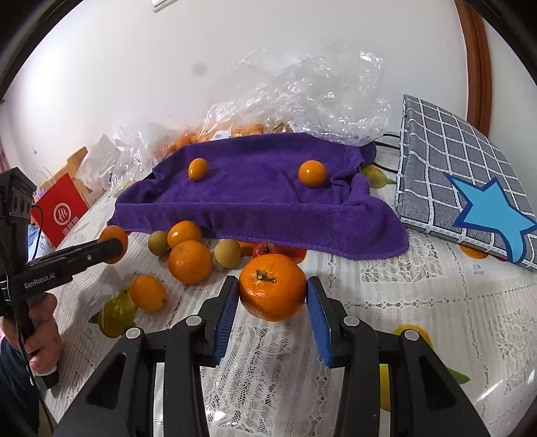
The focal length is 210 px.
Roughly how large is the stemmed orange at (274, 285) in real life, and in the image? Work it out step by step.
Actual size ~ 3.8 cm
Edge pixels: (246, 264), (300, 306)
Size in the image = sqrt((300 - 246)**2 + (306 - 264)**2) = 68 px
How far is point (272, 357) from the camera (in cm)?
11.5
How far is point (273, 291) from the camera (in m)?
0.100
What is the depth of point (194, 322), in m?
0.072
